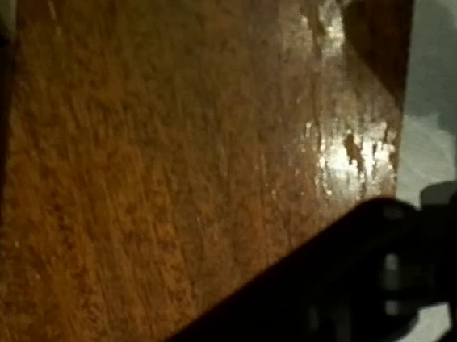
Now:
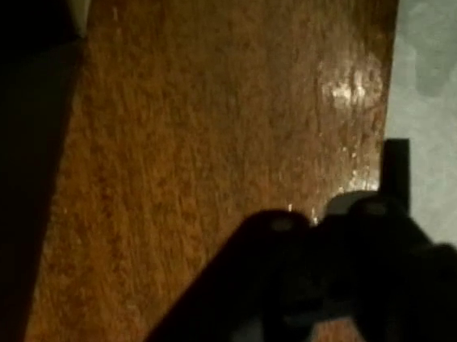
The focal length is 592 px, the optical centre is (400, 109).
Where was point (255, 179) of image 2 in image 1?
[244, 201]
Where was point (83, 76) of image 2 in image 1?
[19, 87]
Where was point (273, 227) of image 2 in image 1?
on the gripper
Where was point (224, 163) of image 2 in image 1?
[205, 184]
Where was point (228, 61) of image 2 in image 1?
[202, 64]
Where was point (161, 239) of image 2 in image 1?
[136, 271]
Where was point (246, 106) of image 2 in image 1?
[228, 118]
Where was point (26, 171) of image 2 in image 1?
out of view
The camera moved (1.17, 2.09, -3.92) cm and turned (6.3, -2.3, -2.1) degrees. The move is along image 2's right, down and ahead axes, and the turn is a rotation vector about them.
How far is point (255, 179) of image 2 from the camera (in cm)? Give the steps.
Match in image 1: (244, 201)
Lens distortion: small
Corrected for the turn = (244, 201) rotated by (-6.3, 2.3, 2.1) degrees = (261, 262)
Disparity in y = 262 - 179 = 83 px
Pixels from centre = 262 - 109 = 153 px
Depth = (focal length * move down - pixels from centre * move ahead) / disparity = (592 * 2.09 - 153 * (-3.92)) / 83 = (1237.28 - (-599.76)) / 83 = 1837.04 / 83 = 22.1 cm
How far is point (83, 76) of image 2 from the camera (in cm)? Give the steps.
Match in image 1: (19, 87)
Lens distortion: small
Corrected for the turn = (19, 87) rotated by (-6.3, 2.3, 2.1) degrees = (51, 139)
Disparity in y = 139 - 76 = 63 px
Pixels from centre = 139 - 109 = 30 px
Depth = (focal length * move down - pixels from centre * move ahead) / disparity = (592 * 2.09 - 30 * (-3.92)) / 63 = (1237.28 - (-117.6)) / 63 = 1354.88 / 63 = 21.5 cm
